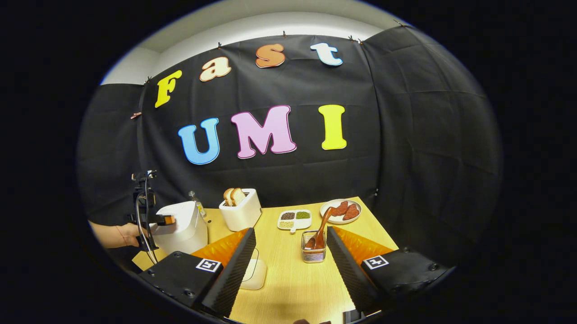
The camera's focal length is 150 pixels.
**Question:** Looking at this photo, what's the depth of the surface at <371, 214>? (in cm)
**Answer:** 54.3

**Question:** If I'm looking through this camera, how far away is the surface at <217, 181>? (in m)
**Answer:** 0.859

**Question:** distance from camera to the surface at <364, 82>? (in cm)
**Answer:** 69.9

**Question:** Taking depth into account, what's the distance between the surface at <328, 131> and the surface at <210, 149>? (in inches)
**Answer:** 28.5

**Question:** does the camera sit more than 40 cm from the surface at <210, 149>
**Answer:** yep

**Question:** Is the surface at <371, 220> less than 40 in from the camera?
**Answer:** yep

